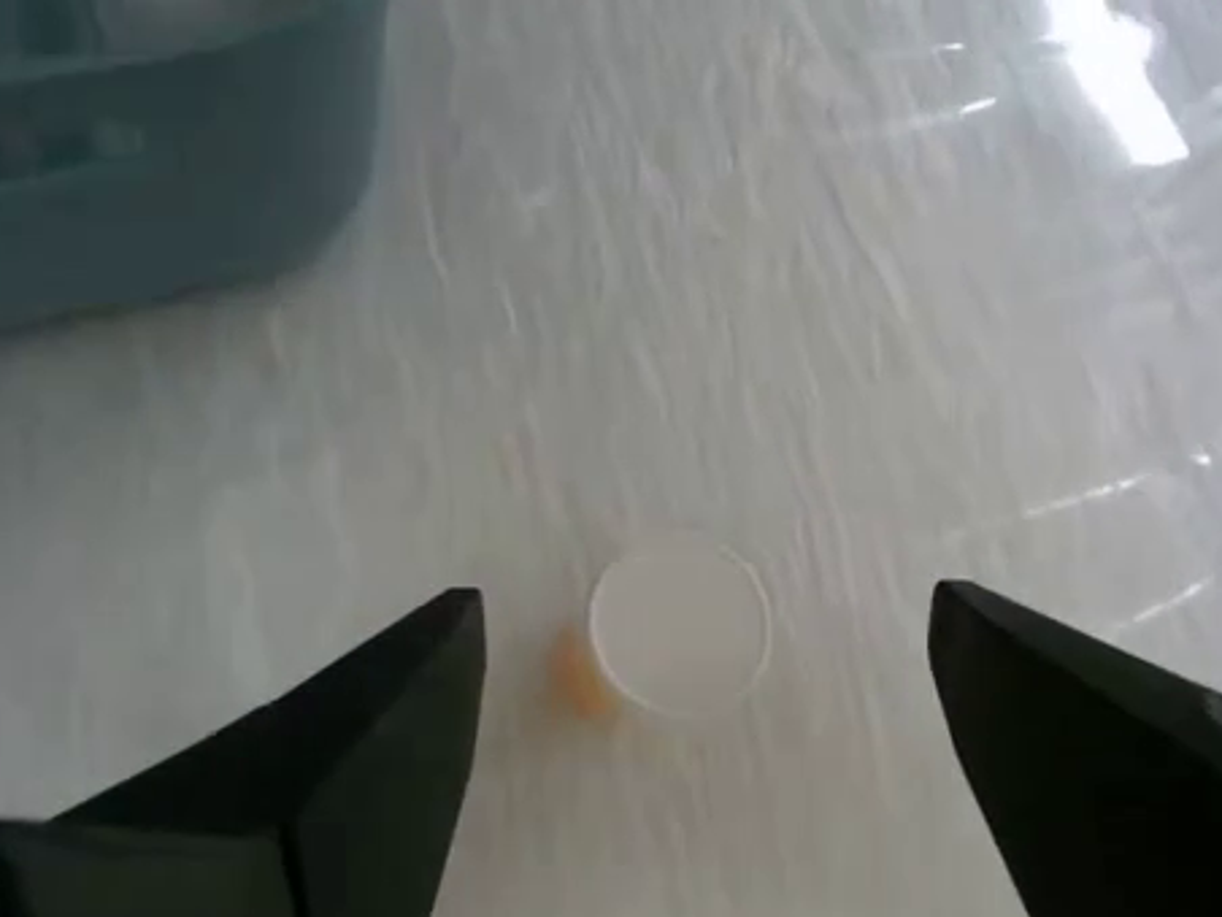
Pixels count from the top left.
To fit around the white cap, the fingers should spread 1.0 inches.
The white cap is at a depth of 4.6 inches.
